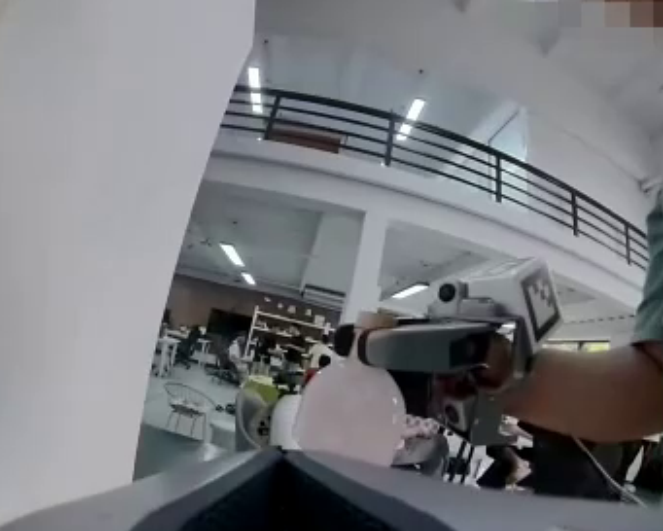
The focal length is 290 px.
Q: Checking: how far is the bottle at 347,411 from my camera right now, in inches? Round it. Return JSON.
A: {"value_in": 7}
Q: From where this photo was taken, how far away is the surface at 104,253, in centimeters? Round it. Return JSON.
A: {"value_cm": 37}
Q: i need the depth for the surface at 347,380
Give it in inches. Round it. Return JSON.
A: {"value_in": 8}
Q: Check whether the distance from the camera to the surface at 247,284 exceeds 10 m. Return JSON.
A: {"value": false}
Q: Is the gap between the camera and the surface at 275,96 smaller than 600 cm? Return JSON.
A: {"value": true}
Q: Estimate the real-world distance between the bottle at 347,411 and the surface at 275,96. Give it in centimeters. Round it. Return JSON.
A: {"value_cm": 376}
